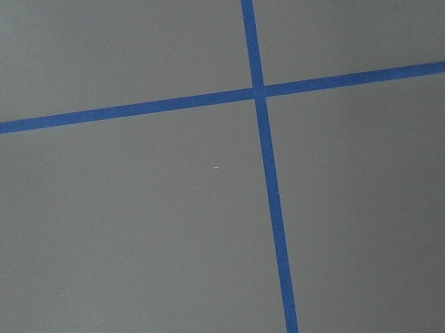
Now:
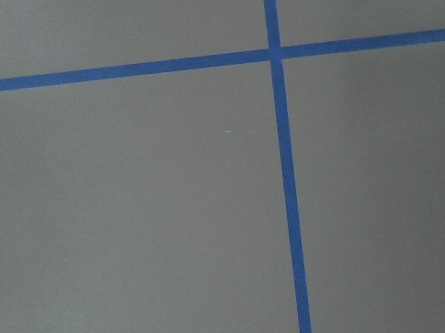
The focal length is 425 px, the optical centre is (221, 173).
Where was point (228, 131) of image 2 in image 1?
[216, 167]
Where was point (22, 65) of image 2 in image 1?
[18, 109]
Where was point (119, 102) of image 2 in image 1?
[111, 142]
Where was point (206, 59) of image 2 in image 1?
[193, 99]
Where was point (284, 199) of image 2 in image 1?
[272, 231]
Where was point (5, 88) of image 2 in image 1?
[1, 131]
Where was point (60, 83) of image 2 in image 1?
[54, 125]
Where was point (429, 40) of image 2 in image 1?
[405, 75]
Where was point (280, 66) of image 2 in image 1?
[264, 103]
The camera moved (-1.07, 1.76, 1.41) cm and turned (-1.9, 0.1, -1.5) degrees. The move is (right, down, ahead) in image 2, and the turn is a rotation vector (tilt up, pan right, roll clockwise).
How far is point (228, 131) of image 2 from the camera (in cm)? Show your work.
In image 1: (216, 167)
Lens distortion: small
Corrected for the turn = (216, 167) rotated by (1.9, -0.1, 1.5) degrees = (216, 153)
Shift in y = 153 - 131 = 22 px
Pixels from centre = 153 - 173 = -20 px
Depth = (focal length * move down - pixels from centre * move ahead) / shift = (425 * 1.76 - (-20) * 1.41) / 22 = (748 - (-28.2)) / 22 = 776.2 / 22 = 35.3 cm
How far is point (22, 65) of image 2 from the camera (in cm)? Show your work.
In image 1: (18, 109)
Lens distortion: small
Corrected for the turn = (18, 109) rotated by (1.9, -0.1, 1.5) degrees = (18, 89)
Shift in y = 89 - 65 = 24 px
Pixels from centre = 89 - 173 = -84 px
Depth = (focal length * move down - pixels from centre * move ahead) / shift = (425 * 1.76 - (-84) * 1.41) / 24 = (748 - (-118.44)) / 24 = 866.44 / 24 = 36.1 cm
